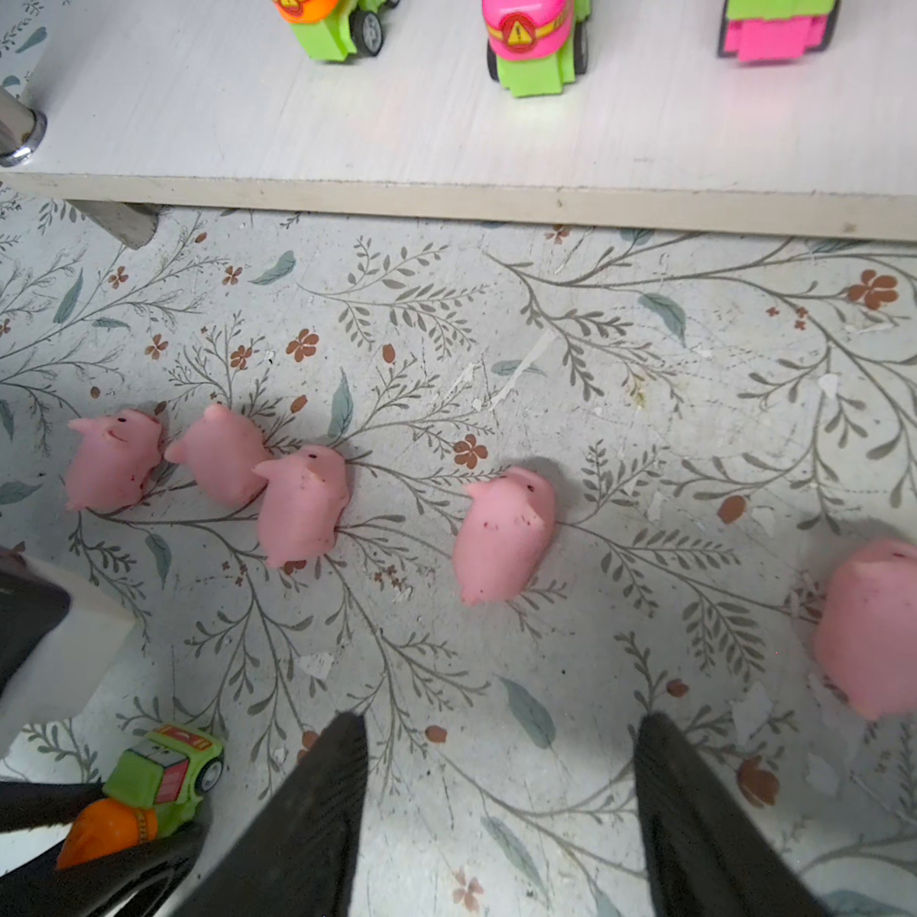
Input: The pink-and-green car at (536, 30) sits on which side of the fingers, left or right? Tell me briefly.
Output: Horizontally, the pink-and-green car at (536, 30) is offset from the gripper to the right.
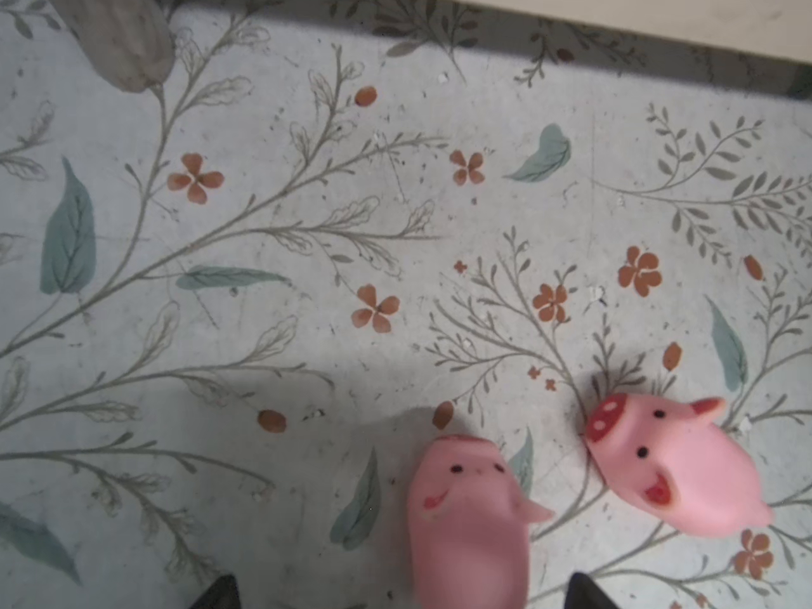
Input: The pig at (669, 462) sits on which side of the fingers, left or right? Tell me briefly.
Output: Horizontally, the pig at (669, 462) is offset from the gripper to the right.
